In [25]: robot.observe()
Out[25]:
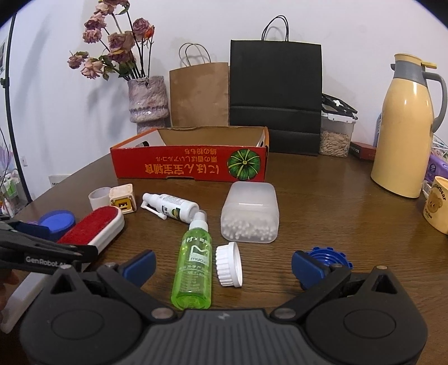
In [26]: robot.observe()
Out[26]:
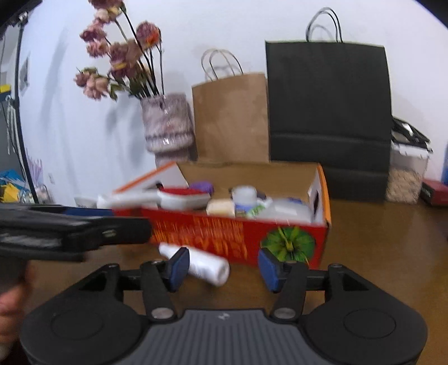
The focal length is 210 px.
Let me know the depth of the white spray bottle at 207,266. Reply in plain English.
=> Maybe 21.1 centimeters.
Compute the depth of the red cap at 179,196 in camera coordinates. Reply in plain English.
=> I'd estimate 30.3 centimeters.
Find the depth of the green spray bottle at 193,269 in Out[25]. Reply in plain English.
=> I'd estimate 16.3 centimeters.
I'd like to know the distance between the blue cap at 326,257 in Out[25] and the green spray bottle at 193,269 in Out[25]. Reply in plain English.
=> Roughly 12.6 centimeters in a straight line.
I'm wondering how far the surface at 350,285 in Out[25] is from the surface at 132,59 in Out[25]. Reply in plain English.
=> I get 70.0 centimeters.
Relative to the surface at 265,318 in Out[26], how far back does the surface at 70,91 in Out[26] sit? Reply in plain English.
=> The surface at 70,91 in Out[26] is farther by 66.1 centimeters.
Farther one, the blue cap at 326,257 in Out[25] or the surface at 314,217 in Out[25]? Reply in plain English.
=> It's the surface at 314,217 in Out[25].
